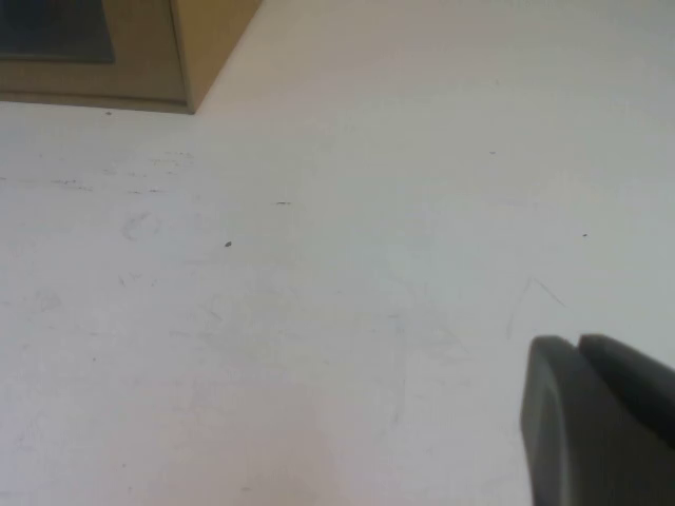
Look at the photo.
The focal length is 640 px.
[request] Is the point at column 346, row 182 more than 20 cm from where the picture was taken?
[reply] yes
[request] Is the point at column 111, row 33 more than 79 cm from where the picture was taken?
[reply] no
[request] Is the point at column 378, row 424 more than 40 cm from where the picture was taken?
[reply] no
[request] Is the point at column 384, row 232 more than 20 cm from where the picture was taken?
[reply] yes
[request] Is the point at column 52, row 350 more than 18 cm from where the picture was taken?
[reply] yes
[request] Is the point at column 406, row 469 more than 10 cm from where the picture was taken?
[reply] yes
